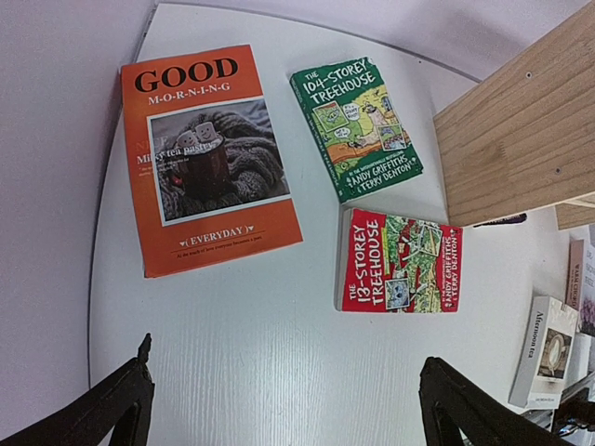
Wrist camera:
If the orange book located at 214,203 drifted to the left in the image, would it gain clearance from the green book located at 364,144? Yes
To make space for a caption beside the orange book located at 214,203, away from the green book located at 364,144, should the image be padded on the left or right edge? Left
